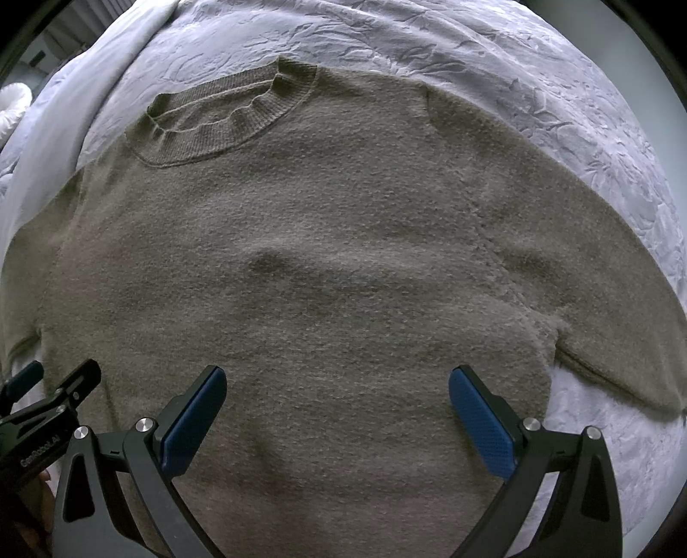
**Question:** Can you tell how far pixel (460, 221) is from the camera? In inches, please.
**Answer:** 5.5 in

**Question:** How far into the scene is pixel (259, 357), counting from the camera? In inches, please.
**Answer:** 5.3 in

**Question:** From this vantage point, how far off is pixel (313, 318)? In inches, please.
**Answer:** 5.3 in

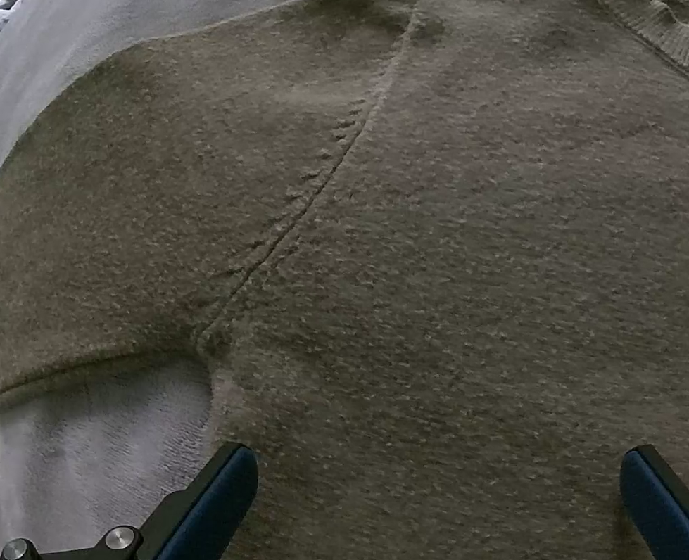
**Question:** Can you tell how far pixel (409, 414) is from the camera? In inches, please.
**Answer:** 4.3 in

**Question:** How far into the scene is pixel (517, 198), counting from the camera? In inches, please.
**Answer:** 4.7 in

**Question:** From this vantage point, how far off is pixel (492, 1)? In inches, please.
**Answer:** 5.7 in

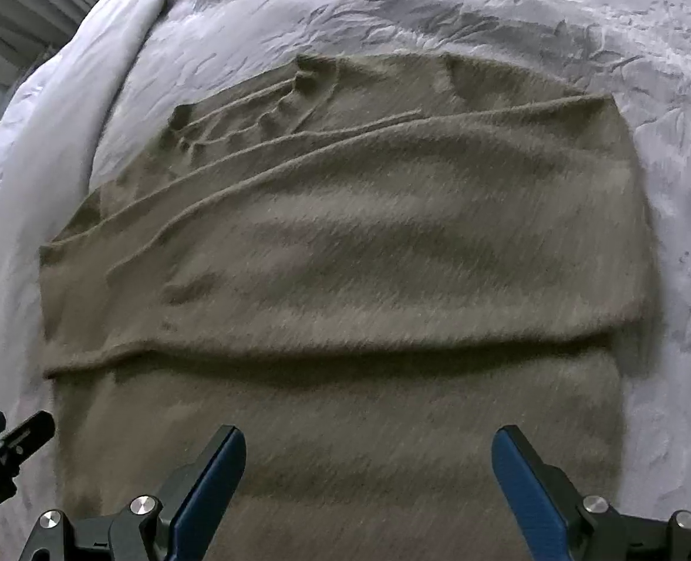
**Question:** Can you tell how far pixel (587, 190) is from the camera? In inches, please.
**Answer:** 6.6 in

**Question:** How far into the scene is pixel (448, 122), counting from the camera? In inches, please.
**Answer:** 8.2 in

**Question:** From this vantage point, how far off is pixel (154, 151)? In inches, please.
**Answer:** 11.6 in

